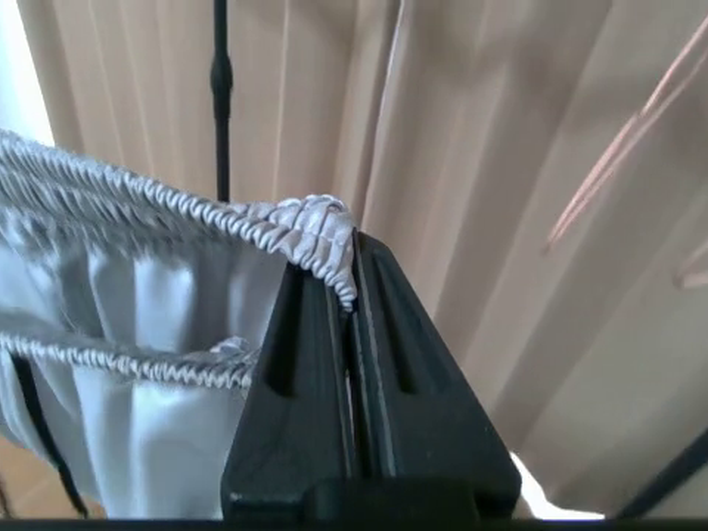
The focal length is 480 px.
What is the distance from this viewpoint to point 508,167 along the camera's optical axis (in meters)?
0.74

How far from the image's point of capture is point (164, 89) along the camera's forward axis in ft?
3.27

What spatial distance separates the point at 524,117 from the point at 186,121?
2.255ft

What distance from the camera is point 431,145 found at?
801 millimetres

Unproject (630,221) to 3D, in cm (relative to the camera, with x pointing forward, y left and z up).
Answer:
(71.4, -38.3, 6.0)

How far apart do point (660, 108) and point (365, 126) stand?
414 millimetres

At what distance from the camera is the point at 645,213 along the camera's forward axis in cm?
69.8

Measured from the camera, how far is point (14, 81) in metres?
1.28

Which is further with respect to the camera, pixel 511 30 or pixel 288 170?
pixel 288 170

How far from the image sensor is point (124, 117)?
1.12m

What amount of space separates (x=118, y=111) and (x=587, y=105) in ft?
3.29

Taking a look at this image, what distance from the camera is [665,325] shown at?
77.2 cm

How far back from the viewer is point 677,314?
754 mm

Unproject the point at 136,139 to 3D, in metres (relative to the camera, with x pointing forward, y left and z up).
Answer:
(1.147, 0.539, 0.313)

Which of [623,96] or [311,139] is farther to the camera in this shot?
[311,139]

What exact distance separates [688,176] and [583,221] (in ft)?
0.45

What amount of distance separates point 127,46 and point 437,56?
67.1cm

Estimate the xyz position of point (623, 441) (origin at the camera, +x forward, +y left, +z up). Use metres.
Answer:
(0.934, -0.490, -0.324)

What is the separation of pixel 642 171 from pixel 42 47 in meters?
1.31

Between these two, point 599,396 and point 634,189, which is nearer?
point 634,189

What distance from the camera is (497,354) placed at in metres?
0.98
